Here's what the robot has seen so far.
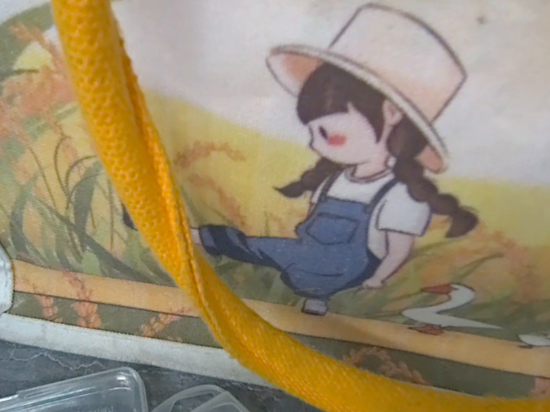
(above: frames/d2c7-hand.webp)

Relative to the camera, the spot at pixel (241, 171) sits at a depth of 14 centimetres.
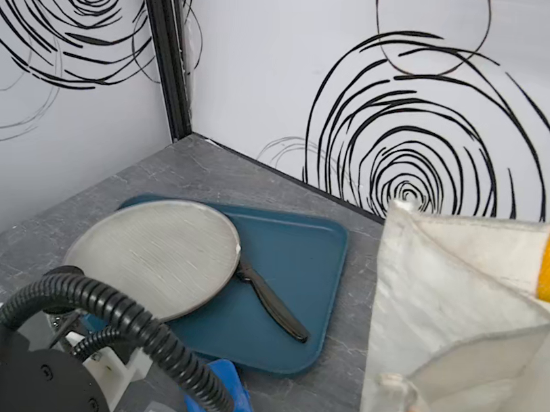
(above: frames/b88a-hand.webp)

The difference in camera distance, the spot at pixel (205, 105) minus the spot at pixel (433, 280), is 58 centimetres.
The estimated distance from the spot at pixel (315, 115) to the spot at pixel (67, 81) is 37 centimetres.
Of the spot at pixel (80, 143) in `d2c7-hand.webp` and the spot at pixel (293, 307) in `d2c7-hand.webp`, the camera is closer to the spot at pixel (80, 143) in `d2c7-hand.webp`.
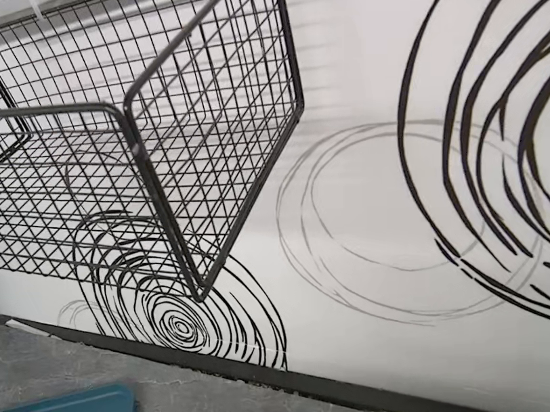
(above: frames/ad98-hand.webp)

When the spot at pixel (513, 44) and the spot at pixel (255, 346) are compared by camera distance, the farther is the spot at pixel (255, 346).
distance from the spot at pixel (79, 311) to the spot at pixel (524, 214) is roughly 58 centimetres
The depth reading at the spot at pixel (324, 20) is 31 centimetres.
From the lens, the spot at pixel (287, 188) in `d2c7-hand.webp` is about 14 centimetres away.
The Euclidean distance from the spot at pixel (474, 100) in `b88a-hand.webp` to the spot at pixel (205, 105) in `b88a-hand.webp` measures 45 centimetres.
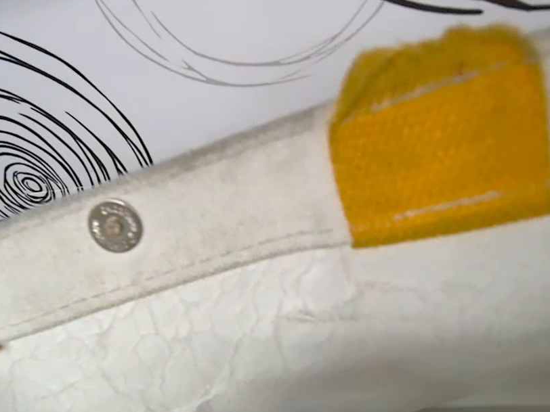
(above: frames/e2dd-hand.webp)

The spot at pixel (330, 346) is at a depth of 12 centimetres.
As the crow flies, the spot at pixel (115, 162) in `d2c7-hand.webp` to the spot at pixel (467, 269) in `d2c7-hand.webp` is 11 centimetres.
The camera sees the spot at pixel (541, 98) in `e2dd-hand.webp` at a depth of 9 centimetres.
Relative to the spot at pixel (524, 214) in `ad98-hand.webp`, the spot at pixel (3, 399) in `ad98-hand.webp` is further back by 23 centimetres.
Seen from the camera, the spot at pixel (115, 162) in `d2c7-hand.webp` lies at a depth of 11 centimetres.
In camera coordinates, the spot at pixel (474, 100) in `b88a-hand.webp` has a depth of 50 centimetres.
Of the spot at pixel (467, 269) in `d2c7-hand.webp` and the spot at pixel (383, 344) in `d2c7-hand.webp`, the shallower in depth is the spot at pixel (467, 269) in `d2c7-hand.webp`.
